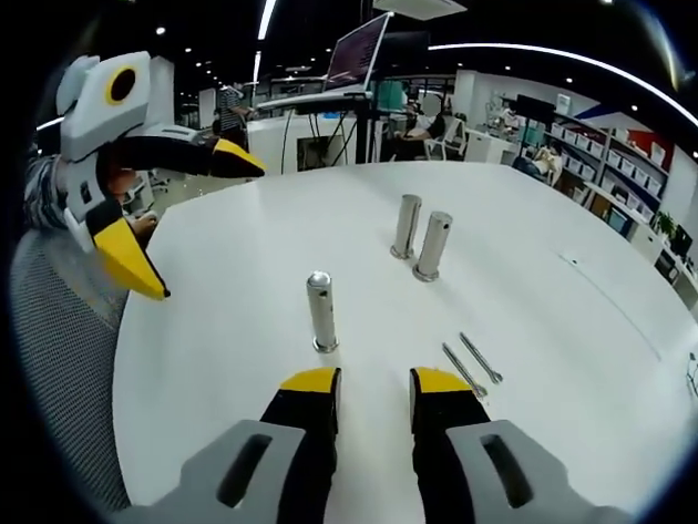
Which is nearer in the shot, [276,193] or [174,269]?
[174,269]

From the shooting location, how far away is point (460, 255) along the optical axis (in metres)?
0.25

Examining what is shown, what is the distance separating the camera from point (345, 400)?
0.420 feet

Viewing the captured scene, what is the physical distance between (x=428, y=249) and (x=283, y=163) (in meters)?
1.81

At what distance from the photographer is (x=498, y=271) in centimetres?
22.8

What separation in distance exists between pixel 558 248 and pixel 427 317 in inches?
12.35

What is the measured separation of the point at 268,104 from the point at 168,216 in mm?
292

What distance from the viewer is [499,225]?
0.32 m

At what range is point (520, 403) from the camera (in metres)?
0.11

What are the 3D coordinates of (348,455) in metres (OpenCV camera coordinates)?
(-0.002, 0.109, 0.099)

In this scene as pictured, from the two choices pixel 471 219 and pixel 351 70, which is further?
pixel 351 70

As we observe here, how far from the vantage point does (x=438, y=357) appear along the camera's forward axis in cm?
15.1

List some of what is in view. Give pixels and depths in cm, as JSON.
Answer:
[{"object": "cotter pins", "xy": [481, 362], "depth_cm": 14.3}]

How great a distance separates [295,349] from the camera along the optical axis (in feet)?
0.52

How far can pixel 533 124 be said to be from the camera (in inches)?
111.59

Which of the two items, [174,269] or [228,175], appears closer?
[228,175]

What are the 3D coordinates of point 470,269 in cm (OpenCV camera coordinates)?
(13.1, 0.8, 23.1)

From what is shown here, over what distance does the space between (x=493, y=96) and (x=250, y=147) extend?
15.859 feet
